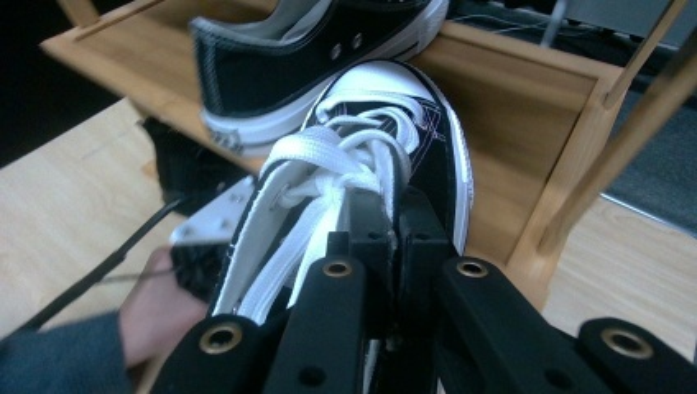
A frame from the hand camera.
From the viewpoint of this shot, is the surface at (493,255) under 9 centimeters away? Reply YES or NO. NO
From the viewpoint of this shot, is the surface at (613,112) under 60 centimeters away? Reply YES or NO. YES
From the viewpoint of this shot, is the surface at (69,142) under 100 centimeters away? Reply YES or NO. YES
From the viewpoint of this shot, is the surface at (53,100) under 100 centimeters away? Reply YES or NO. YES
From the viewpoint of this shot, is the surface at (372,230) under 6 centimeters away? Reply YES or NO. NO
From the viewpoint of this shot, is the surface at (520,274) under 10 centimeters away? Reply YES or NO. NO
